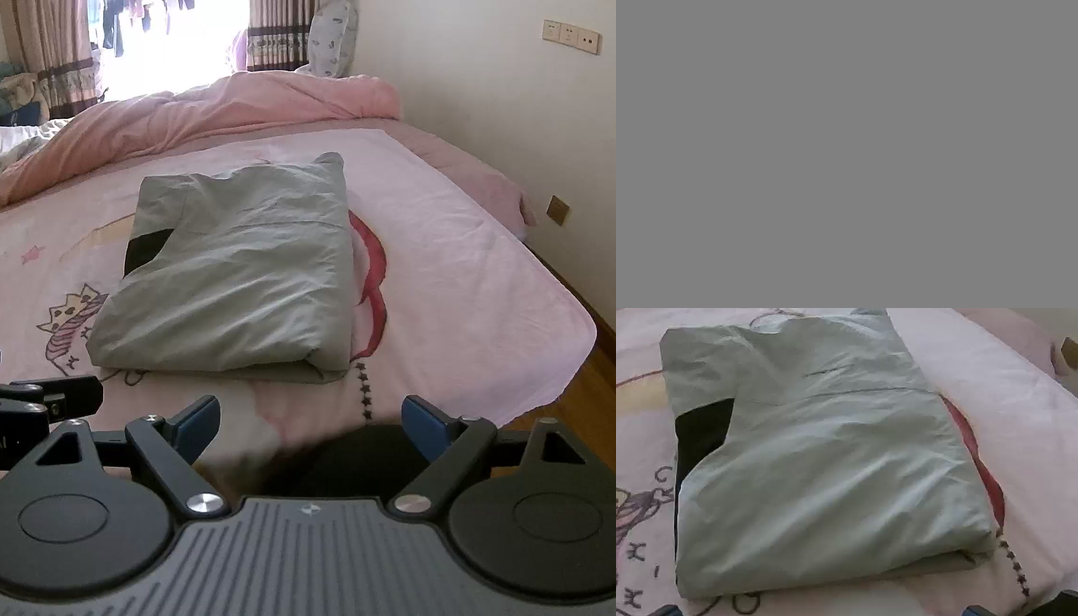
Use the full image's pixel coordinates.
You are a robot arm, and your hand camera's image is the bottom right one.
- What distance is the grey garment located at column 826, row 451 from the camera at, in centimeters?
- 40.0 cm
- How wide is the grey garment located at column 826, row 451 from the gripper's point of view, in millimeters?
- 287 mm
